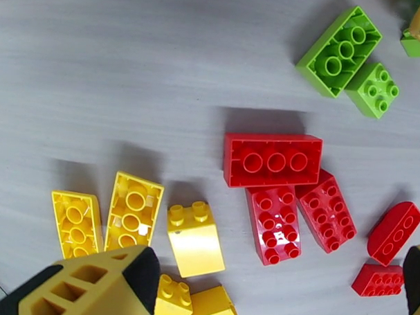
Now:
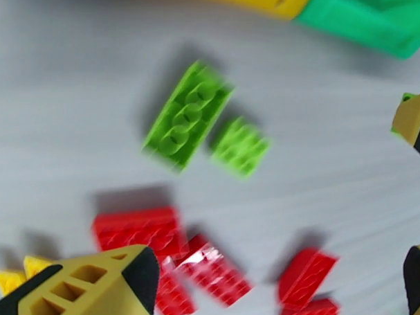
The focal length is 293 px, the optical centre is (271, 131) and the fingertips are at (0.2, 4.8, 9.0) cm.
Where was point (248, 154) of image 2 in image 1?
[384, 95]
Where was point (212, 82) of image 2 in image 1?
[365, 28]
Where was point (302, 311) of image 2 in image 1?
[382, 270]
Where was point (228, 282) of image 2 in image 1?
[339, 223]
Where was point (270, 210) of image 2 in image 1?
[381, 159]
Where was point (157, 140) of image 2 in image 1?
[316, 65]
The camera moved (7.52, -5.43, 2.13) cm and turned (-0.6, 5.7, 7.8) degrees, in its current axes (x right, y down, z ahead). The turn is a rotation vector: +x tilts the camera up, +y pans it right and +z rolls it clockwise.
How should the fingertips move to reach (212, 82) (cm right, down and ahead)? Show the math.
In image 1: (365, 28)
Lens distortion: too large to triangulate
Estimated depth ≈ 17.9 cm
Right of the camera = (x − centre x) × depth / focal length = (212 − 271) × 17.9 / 293 = -3.6 cm
Down from the camera = (y − centre y) × depth / focal length = (82 − 131) × 17.9 / 293 = -3.0 cm
Offset = (right, down, depth) − fingertips = (-3.6, -3.0, 17.9) − (0.2, 4.8, 9.0) = (-3.8, -7.8, 8.9) cm
Would closing now pinch that exact spot? no
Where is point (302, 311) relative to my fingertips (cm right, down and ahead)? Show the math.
In image 1: (382, 270)
Lens distortion: too large to triangulate
Estimated depth ≈ 25.0 cm
Right of the camera ≈ 3.0 cm
Down from the camera ≈ 18.2 cm
Offset = (right, down, depth) − fingertips = (3.0, 18.2, 25.0) − (0.2, 4.8, 9.0) = (2.8, 13.4, 16.0) cm
Would closing now pinch that exact spot? no
